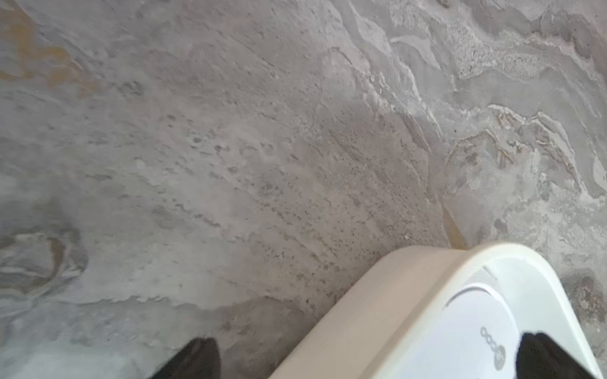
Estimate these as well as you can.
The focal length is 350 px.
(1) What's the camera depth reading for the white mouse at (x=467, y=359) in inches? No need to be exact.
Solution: Around 6 inches.
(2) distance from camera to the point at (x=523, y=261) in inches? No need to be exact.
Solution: I'd say 6 inches.
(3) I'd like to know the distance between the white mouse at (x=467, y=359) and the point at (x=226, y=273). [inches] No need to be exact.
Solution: About 4 inches.
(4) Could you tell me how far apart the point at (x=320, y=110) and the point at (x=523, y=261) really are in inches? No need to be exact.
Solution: It's about 5 inches.
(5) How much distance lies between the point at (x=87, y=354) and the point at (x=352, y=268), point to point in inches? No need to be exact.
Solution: It comes to 4 inches.
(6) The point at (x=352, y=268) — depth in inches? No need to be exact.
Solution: Somewhere near 7 inches.
